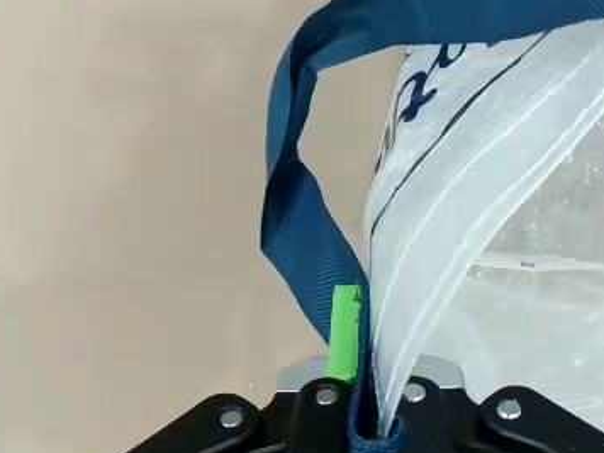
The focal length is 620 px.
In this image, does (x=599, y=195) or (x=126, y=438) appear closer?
(x=599, y=195)

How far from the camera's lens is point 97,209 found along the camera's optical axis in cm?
38.4

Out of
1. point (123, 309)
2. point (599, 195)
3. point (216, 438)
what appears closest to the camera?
point (216, 438)

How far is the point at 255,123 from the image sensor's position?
37.3 centimetres

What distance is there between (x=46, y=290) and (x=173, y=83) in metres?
0.17

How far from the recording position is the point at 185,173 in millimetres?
379

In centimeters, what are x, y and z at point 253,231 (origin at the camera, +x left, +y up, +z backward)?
(3.1, -0.3, -38.8)

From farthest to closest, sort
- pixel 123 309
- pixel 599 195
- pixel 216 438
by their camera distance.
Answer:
pixel 123 309 > pixel 599 195 > pixel 216 438

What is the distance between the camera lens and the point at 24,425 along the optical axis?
0.42 metres

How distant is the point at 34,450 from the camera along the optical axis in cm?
42.6

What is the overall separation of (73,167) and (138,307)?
101mm

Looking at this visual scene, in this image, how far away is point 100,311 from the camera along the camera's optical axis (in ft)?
1.31

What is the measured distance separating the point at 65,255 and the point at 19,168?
65mm

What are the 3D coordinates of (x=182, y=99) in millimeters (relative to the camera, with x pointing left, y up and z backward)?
(74, 77, -369)

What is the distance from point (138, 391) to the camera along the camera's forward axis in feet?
1.36

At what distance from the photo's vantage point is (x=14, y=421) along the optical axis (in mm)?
420

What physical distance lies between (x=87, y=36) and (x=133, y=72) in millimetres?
39

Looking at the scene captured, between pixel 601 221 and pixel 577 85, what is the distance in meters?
0.29

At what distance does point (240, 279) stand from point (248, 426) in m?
0.29

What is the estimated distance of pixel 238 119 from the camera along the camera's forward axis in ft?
1.22

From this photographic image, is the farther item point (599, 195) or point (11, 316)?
point (11, 316)

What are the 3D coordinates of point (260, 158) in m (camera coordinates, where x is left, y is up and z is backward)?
(0.026, 0.042, -0.377)

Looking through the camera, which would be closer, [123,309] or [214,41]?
[214,41]
